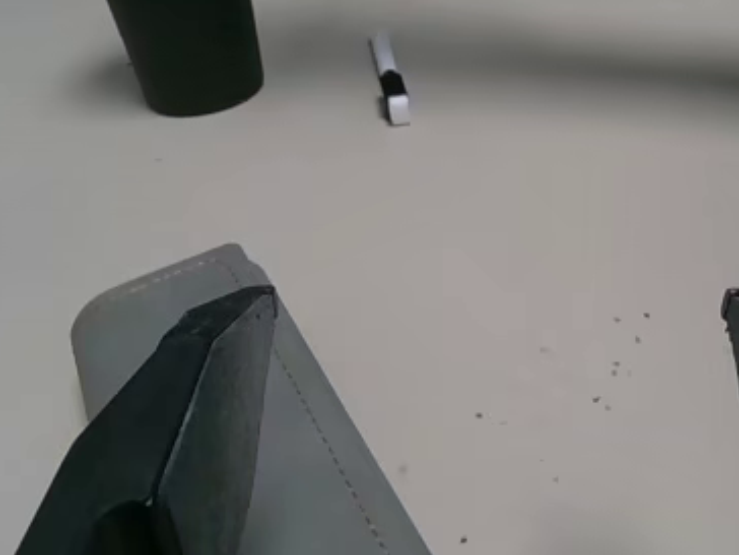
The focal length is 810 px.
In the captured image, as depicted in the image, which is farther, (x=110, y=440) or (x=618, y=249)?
(x=618, y=249)

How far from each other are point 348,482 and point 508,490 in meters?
0.045

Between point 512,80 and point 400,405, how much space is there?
0.710 feet

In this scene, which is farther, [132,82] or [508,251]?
[132,82]

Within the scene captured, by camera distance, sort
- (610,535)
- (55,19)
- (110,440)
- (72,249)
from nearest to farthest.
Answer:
(110,440) < (610,535) < (72,249) < (55,19)

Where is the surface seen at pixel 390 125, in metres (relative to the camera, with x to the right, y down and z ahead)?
(0.011, -0.070, 0.364)

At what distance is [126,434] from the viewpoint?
88mm

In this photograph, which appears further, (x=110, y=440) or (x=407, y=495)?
(x=407, y=495)

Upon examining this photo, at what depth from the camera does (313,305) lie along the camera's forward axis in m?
0.266

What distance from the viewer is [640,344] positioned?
0.228 meters

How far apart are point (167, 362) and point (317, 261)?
7.48 inches

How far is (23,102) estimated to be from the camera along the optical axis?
441 millimetres

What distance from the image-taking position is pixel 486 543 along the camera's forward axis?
0.607 ft

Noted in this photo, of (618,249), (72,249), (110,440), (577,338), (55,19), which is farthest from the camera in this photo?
(55,19)

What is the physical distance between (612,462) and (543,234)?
0.337 feet

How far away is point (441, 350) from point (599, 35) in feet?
0.836

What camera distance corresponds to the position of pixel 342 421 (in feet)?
0.628

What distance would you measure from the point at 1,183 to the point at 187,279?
0.580 feet

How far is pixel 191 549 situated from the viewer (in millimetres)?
87

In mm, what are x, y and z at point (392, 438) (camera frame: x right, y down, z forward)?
(7, 43, 216)

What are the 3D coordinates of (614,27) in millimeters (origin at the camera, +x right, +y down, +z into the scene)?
(134, -137, 422)

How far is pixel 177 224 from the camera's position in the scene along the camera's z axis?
12.55 inches

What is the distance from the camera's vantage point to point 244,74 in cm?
40.0
